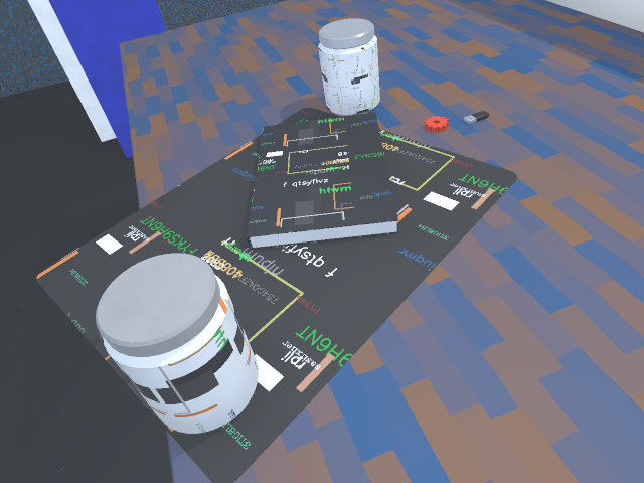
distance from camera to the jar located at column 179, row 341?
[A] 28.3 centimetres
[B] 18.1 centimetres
A

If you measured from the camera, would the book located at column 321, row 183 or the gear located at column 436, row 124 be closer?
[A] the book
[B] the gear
A

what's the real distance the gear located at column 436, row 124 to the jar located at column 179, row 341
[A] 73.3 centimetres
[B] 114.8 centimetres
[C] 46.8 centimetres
C

